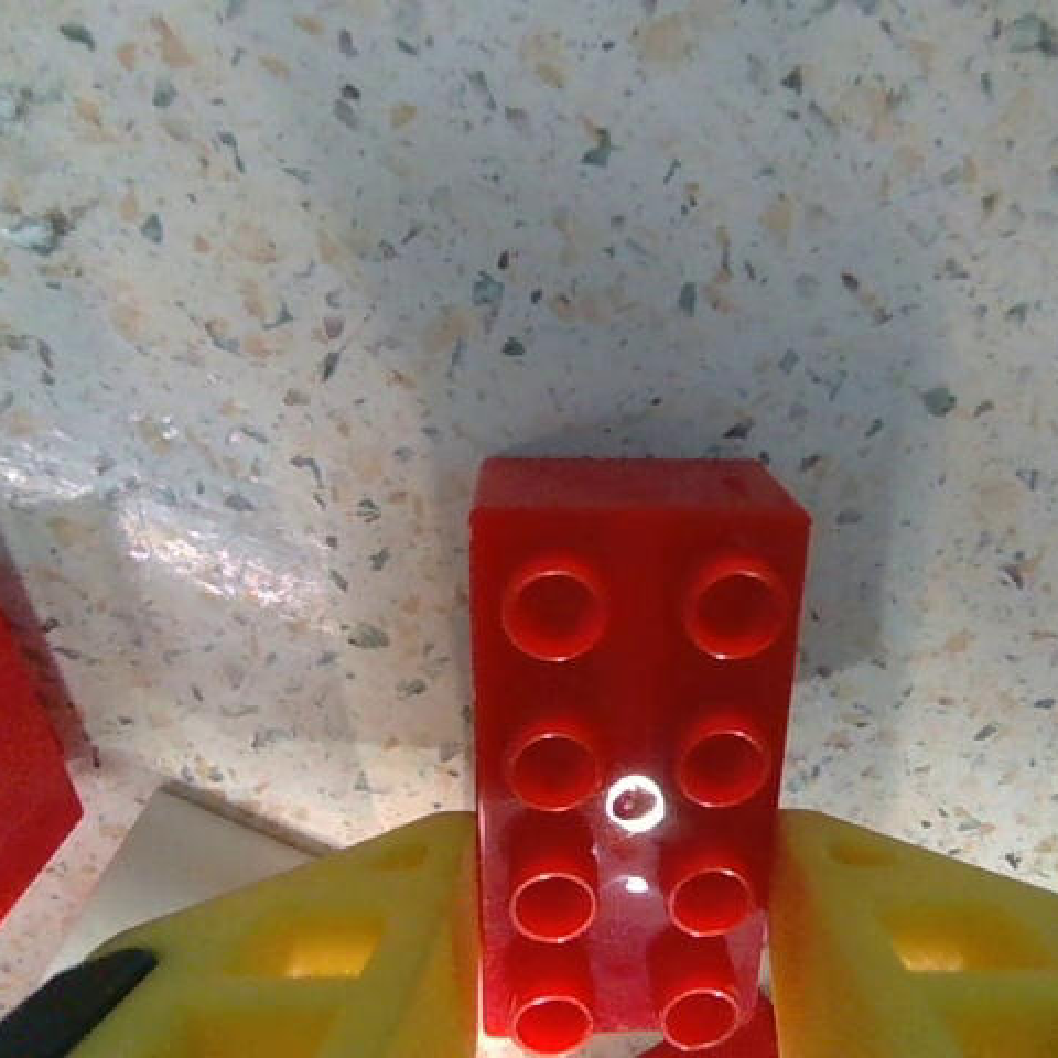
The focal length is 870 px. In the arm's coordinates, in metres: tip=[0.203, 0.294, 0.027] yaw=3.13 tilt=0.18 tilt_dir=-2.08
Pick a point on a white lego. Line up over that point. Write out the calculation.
White lego: pixel (217, 847)
Where the gripper would land: (626, 858)
Error right in the image: about -0.048 m
Error up in the image: about -0.006 m
Image right, in the arm's axes = (cos(yaw), sin(yaw)) = (cos(3.13), sin(3.13)) = (-1.000, 0.012)
Image up, in the arm's axes = (-sin(yaw), cos(yaw)) = (-0.012, -1.000)
Move = error right * image right + error up * image up = -0.048 * (-1.000, 0.012) + (-0.006) * (-0.012, -1.000) = (0.048, 0.005) m
New position = tip + move = (0.203, 0.294) + (0.048, 0.005) = (0.251, 0.299) m
Length of the move = sqrt(0.048^2 + 0.005^2) = 0.048 m
Already lined up (within 0.02 m)? 0.048 >= 0.02, so no
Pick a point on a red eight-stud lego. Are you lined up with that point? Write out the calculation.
Red eight-stud lego: pixel (638, 664)
Where the gripper would land: (626, 858)
Error right in the image: about 0.002 m
Error up in the image: about 0.025 m
Image right, in the arm's axes = (cos(yaw), sin(yaw)) = (cos(3.13), sin(3.13)) = (-1.000, 0.012)
Image up, in the arm's axes = (-sin(yaw), cos(yaw)) = (-0.012, -1.000)
Move = error right * image right + error up * image up = 0.002 * (-1.000, 0.012) + 0.025 * (-0.012, -1.000) = (-0.002, -0.025) m
New position = tip + move = (0.203, 0.294) + (-0.002, -0.025) = (0.201, 0.269) m
Length of the move = sqrt((-0.002)^2 + (-0.025)^2) = 0.025 m
Lined up (within 0.02 m)? 0.025 >= 0.02, so no
